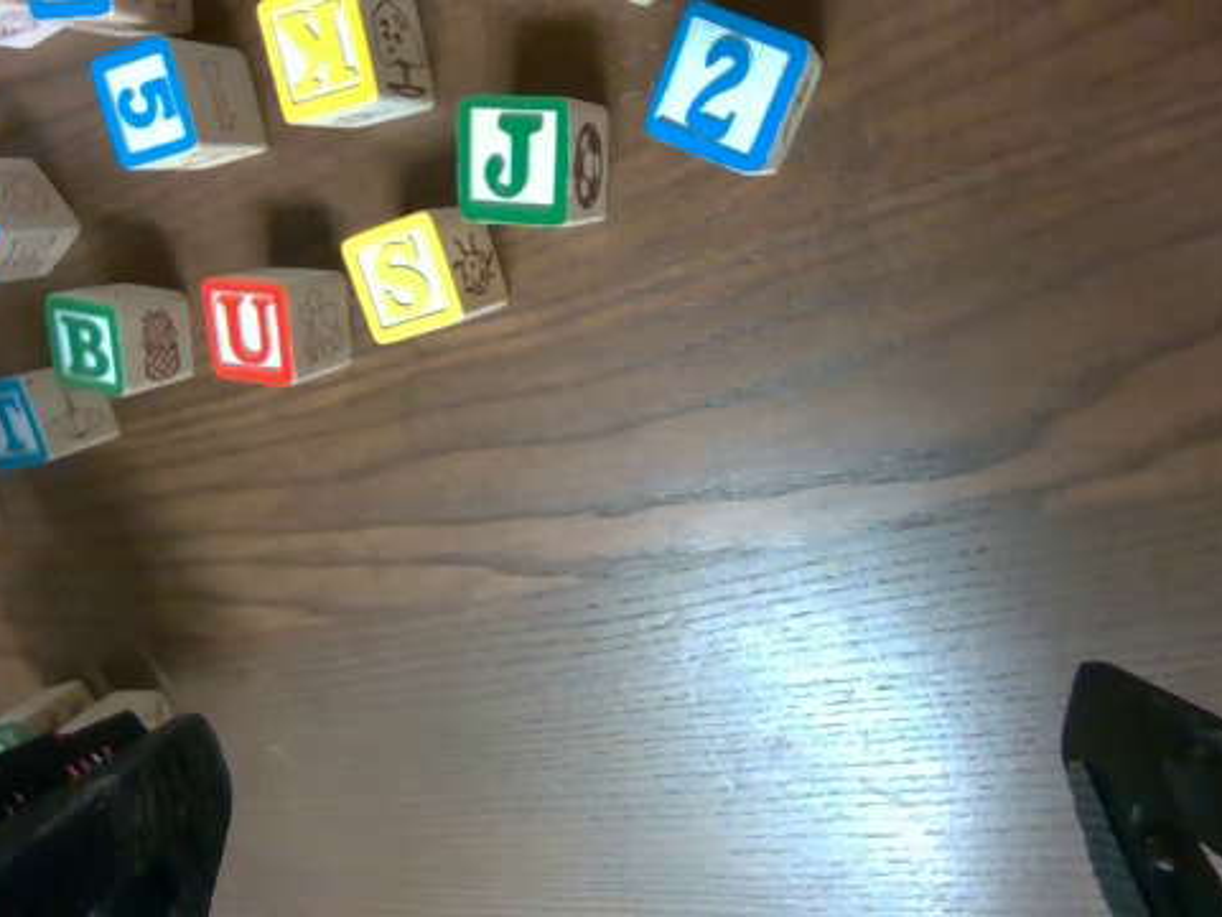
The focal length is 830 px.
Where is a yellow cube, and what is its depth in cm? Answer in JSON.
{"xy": [350, 64], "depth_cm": 20.8}
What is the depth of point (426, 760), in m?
0.317
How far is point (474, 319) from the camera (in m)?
0.253
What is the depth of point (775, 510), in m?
0.242
